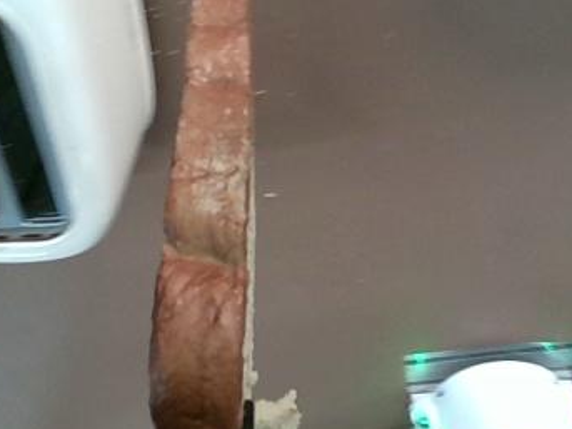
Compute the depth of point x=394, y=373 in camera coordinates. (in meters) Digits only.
0.725

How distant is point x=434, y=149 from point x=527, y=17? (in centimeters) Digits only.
12.4

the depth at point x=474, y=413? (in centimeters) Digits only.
67.3

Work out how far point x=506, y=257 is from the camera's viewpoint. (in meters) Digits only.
0.620

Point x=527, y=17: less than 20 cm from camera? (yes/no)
No

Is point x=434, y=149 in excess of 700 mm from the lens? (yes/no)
No

